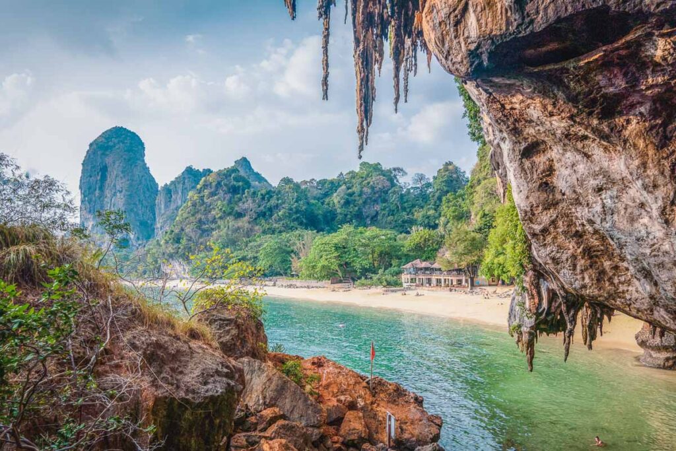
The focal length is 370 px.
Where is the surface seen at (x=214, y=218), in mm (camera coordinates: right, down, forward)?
(-25371, -1360, 76875)

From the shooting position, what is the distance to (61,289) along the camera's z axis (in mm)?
4301

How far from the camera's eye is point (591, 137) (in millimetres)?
5547

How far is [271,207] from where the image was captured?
75.6 meters

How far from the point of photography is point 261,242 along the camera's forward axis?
67250mm

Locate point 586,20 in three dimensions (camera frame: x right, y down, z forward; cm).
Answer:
(297, -246, 446)

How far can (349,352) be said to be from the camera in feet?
61.4

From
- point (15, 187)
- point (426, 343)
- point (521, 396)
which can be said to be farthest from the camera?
point (426, 343)

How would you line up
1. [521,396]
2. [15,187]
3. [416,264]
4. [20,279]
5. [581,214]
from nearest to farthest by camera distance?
[20,279] < [15,187] < [581,214] < [521,396] < [416,264]

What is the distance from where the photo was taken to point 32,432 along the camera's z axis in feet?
11.2

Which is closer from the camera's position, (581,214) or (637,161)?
(637,161)

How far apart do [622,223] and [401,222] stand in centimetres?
7072

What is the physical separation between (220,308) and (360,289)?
38.5 metres

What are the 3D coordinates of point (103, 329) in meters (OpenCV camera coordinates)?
(-2.72, 1.21, 4.33)

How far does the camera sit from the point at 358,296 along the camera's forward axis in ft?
135

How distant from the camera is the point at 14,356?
2.57 metres

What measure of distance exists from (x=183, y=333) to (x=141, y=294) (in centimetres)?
82

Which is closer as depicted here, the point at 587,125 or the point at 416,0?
the point at 587,125

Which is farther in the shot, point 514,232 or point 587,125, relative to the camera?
point 514,232

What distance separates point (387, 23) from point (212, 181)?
76510 millimetres

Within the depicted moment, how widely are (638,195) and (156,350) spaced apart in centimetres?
698

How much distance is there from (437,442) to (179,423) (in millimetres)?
6614

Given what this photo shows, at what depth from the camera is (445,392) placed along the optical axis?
13.1 m
